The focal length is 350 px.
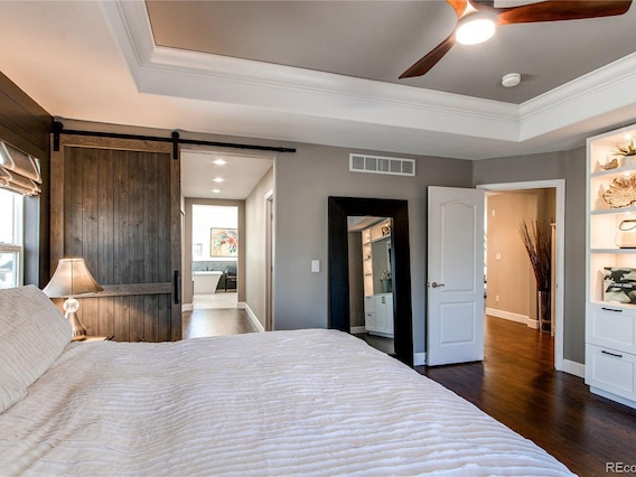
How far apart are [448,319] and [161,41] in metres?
3.80

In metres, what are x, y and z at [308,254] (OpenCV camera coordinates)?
(-0.10, 0.17, 3.57)

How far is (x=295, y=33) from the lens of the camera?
2.27m

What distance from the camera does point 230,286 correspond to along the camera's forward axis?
1064cm

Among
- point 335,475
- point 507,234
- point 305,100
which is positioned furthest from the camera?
point 507,234

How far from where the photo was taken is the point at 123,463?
900 mm

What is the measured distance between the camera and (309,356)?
1.77 metres

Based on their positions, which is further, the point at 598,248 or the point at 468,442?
the point at 598,248

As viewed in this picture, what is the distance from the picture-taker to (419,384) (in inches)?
55.8

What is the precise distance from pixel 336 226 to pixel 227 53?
1845mm

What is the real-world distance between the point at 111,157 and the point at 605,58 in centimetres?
399

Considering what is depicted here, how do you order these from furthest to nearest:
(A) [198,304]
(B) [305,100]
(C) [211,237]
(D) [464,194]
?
(C) [211,237] > (A) [198,304] > (D) [464,194] > (B) [305,100]

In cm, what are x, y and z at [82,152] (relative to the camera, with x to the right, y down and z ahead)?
(-201, -73, 296)

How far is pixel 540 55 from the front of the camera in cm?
251

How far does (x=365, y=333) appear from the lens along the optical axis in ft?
12.3

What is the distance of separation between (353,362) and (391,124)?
84.9 inches

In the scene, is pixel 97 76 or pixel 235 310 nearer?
pixel 97 76

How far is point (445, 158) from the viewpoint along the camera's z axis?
4146 mm

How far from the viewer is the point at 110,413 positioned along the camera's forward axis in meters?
1.14

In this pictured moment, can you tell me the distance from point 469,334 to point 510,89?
2.64 meters

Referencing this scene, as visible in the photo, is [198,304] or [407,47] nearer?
[407,47]

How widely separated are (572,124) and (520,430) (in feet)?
8.35

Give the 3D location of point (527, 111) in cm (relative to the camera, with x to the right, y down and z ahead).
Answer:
(204, -124, 336)
